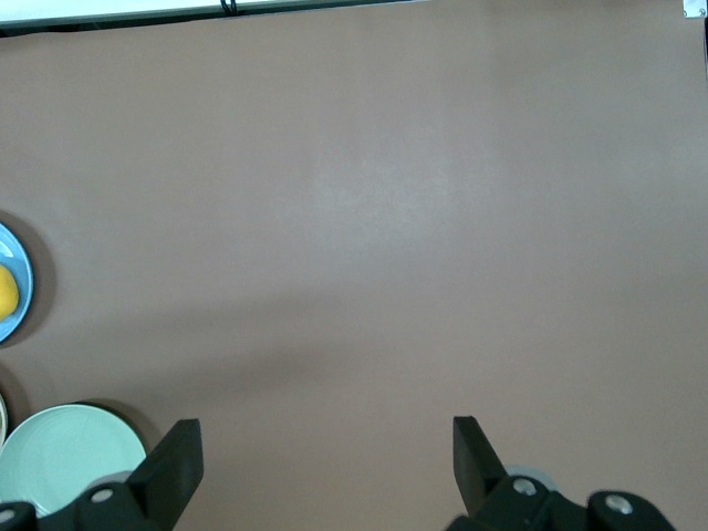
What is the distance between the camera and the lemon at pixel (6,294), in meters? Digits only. 0.545
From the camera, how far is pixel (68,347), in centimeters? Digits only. 59.5
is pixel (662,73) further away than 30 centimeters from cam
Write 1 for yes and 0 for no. 1
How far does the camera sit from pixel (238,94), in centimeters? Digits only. 59.0
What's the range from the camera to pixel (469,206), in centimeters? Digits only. 62.3
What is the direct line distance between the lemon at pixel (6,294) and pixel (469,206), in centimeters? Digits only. 63.3
